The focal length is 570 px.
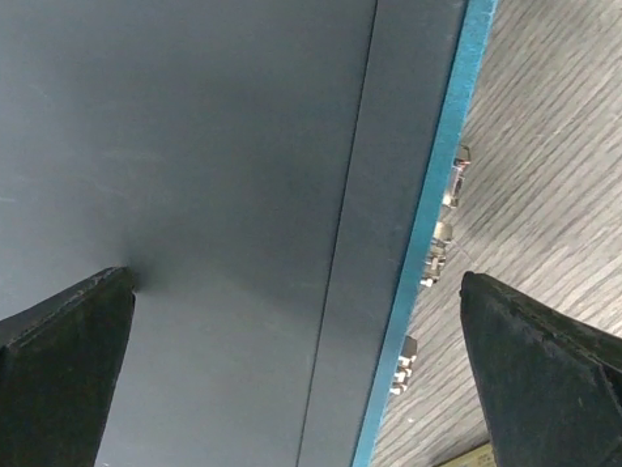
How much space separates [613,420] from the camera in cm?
7.8

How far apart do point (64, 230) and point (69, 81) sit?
0.043 metres

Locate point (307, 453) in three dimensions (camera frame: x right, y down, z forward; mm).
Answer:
(-1, 64, 168)

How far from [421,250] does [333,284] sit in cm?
2.3

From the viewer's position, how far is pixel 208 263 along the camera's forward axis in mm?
142

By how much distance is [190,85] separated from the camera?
0.119 m

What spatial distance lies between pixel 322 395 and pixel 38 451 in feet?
0.252

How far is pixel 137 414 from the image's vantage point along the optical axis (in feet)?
0.595

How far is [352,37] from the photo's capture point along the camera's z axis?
10.5 cm

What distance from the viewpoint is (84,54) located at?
121 mm

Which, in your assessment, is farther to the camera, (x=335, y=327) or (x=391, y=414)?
(x=391, y=414)

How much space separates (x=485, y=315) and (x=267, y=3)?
0.083m

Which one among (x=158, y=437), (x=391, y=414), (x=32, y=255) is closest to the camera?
(x=32, y=255)

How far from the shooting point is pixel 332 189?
12.2 cm

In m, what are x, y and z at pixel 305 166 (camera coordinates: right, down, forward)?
(-0.001, -0.014, 0.121)

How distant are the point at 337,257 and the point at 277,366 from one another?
0.136 feet

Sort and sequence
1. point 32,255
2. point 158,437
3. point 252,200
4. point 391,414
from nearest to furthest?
1. point 252,200
2. point 32,255
3. point 158,437
4. point 391,414

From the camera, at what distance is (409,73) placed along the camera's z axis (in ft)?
0.346

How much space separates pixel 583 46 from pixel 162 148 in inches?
4.05

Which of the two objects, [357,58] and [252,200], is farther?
[252,200]

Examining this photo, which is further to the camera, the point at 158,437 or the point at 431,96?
the point at 158,437

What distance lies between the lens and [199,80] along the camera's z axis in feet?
0.385

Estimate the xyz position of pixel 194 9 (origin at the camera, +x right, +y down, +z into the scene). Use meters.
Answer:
(-0.023, -0.044, 0.110)
